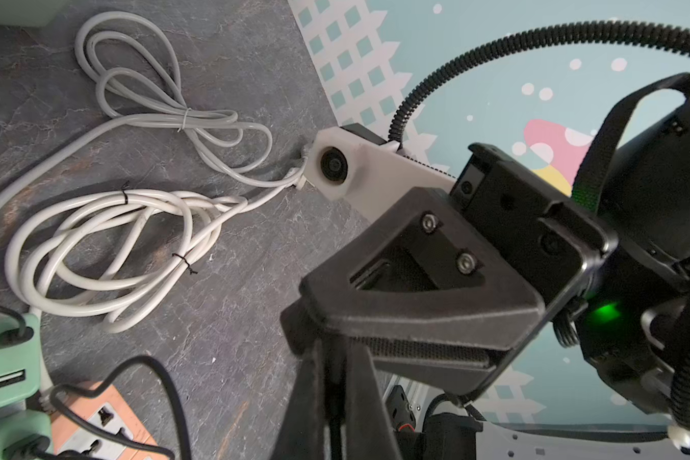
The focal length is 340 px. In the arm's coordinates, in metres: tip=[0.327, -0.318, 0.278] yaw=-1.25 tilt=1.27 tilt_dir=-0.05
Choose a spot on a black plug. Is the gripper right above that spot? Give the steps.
Black plug: at (19, 453)
Spot straight below the gripper: (57, 413)
Error right in the picture ≈ -0.025 m
Error up in the picture ≈ -0.018 m
Picture right, in the arm's axes = (cos(yaw), sin(yaw)) = (cos(-1.25), sin(-1.25)) = (0.315, -0.949)
Picture up, in the arm's axes = (-sin(yaw), cos(yaw)) = (0.949, 0.315)
Move = error right × picture right + error up × picture up = -0.025 × (0.315, -0.949) + (-0.018) × (0.949, 0.315) = (-0.025, 0.018) m
New position = tip + move = (0.327, -0.318) + (-0.025, 0.018) = (0.302, -0.300) m
Distance to move = √((-0.025)² + 0.018²) = 0.031 m
Lined up (within 0.02 m)? 0.031 ≥ 0.02, so no
